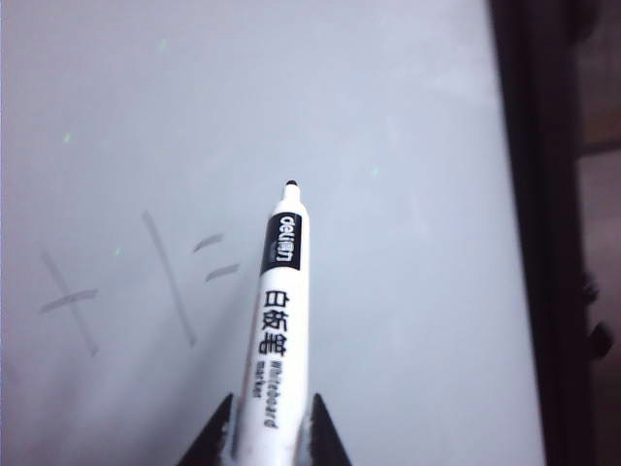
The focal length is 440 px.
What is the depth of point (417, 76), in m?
0.279
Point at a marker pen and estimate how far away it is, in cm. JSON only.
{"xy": [277, 331], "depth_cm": 10.6}
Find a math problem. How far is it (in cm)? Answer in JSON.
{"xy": [170, 277], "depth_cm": 36.0}
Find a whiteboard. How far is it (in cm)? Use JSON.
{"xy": [408, 116], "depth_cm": 29.1}
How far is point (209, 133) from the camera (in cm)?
30.8
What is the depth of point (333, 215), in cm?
32.4
